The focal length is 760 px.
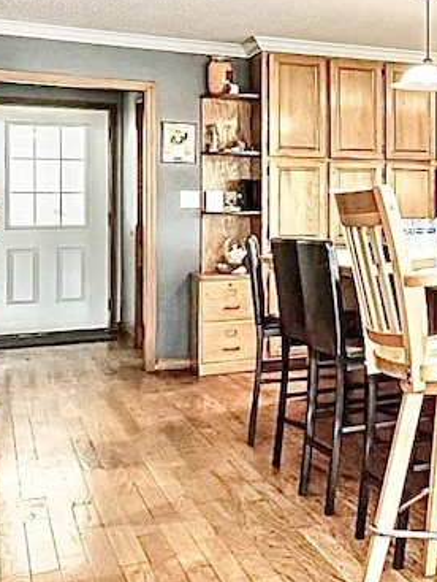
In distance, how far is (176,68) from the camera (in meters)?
5.47

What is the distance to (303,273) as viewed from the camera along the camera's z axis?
310 centimetres

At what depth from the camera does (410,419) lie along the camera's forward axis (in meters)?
2.19

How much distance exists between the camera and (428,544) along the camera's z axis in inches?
102

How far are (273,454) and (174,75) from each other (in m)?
3.01

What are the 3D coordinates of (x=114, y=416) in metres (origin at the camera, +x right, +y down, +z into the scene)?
(-0.59, 0.69, 4.41)

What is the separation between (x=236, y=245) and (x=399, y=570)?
349 cm

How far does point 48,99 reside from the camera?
6.25 m

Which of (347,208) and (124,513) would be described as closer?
(347,208)

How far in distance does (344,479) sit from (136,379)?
219 centimetres

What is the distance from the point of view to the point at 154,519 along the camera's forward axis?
9.79ft

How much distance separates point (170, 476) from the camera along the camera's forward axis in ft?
11.3

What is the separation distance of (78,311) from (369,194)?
203 inches

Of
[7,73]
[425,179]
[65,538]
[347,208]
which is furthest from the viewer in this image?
[425,179]

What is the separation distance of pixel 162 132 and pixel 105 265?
184 centimetres

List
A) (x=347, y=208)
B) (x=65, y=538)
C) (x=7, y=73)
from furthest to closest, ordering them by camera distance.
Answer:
(x=7, y=73), (x=65, y=538), (x=347, y=208)

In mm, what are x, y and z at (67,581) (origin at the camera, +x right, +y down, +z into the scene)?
(-482, 906, 2527)

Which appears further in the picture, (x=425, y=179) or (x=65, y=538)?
(x=425, y=179)

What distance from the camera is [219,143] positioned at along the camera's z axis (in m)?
5.64

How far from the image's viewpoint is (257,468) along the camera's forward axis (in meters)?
3.54

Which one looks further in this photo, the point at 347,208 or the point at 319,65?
the point at 319,65

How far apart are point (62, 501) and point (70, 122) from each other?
4191mm

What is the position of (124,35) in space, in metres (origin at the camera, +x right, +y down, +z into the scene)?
(-0.67, -1.82, 5.20)
